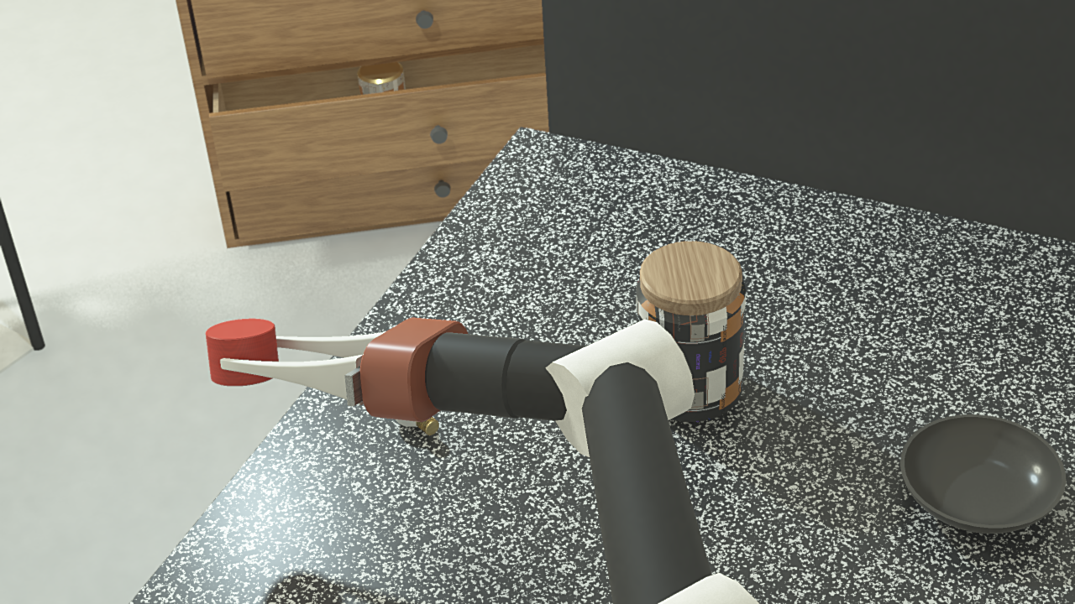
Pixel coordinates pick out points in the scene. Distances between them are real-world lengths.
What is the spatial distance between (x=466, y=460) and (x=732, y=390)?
0.717ft

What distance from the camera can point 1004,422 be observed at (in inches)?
51.45

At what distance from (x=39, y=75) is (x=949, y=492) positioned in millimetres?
2512

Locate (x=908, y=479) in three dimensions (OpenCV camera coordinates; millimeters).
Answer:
(277, 133, 1273)

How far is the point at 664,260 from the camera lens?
4.353ft

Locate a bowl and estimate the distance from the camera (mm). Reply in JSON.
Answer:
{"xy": [983, 473], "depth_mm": 1300}

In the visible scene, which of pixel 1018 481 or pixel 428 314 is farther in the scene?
pixel 428 314

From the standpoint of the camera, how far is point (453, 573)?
1.254 m

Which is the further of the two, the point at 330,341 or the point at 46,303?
the point at 46,303

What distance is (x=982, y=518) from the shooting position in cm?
126.4

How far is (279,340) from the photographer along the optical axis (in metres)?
1.269

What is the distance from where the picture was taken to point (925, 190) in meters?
1.663

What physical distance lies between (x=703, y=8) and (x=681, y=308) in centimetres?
46.1

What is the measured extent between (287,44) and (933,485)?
160.8 centimetres

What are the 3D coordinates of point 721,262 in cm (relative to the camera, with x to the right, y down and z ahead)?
(14.2, -3.0, 132.1)

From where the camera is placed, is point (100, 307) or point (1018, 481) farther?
point (100, 307)

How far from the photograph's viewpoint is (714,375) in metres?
1.331

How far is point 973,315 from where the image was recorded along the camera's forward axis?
1451 mm
